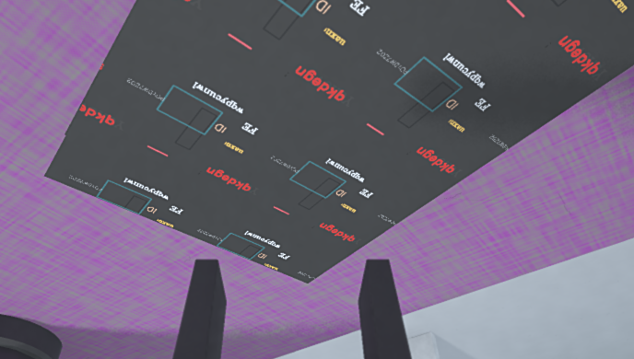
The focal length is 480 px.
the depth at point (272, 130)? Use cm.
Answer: 18.8cm
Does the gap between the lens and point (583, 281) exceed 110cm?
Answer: yes
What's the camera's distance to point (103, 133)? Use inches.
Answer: 7.3in
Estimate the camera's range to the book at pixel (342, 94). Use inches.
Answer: 7.0in
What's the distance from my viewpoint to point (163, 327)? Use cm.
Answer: 36.8cm
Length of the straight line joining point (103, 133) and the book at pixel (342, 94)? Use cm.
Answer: 9.6cm
